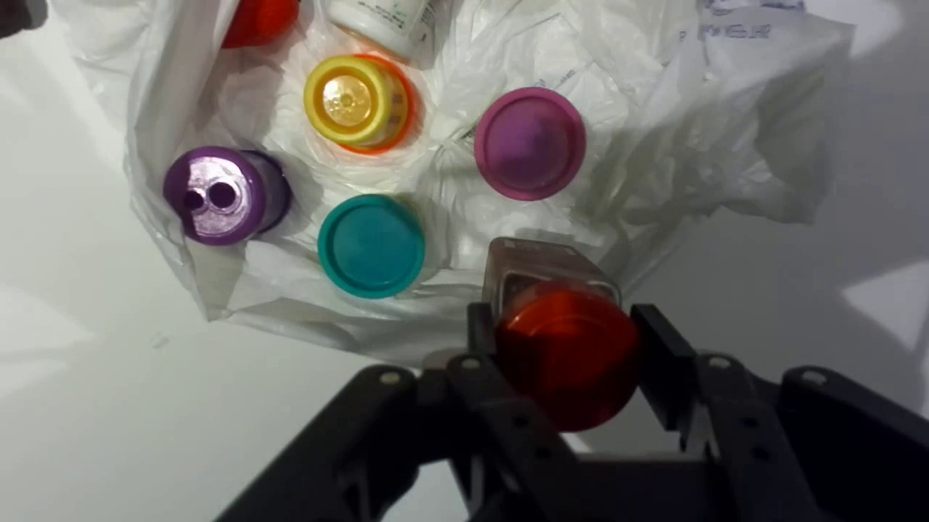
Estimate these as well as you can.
In the real world, how wide is the teal-lidded tub at x=371, y=247 (inches)?
About 2.0 in
Does the width of the pink-lidded tub at x=530, y=143 exceed 0.99 in? Write 1 for yes and 0 for no.
1
Could you estimate how far the pink-lidded tub at x=530, y=143 is from the camera (inches)?
About 9.7 in
distance from the teal-lidded tub at x=371, y=247 to the yellow-lidded tub at x=348, y=100 (inches)?
About 2.7 in
